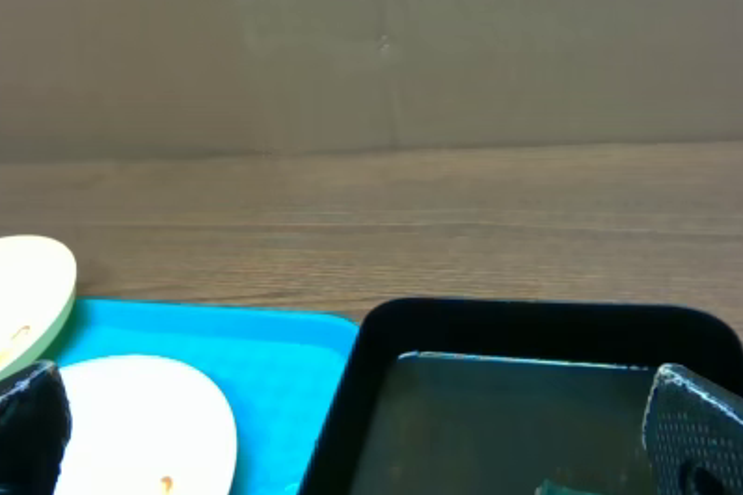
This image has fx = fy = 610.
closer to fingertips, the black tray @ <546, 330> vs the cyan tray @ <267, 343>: black tray
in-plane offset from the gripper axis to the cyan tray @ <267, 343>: left by 2.3 inches and down by 7.6 inches
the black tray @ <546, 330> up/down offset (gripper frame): down by 5.7 inches
